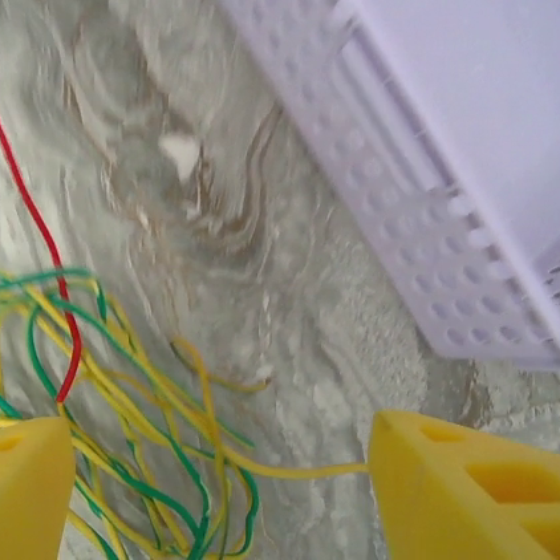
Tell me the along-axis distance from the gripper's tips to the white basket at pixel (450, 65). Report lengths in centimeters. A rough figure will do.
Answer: 27
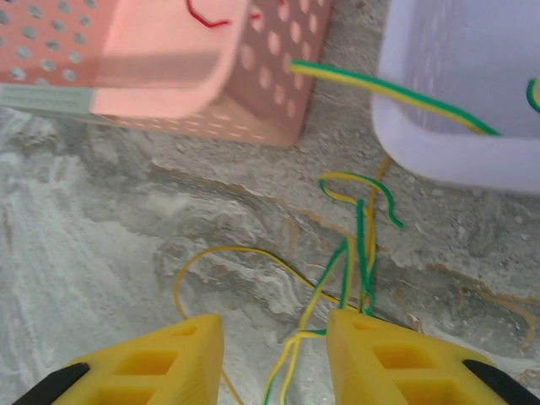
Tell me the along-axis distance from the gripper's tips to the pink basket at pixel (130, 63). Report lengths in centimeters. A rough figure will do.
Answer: 20
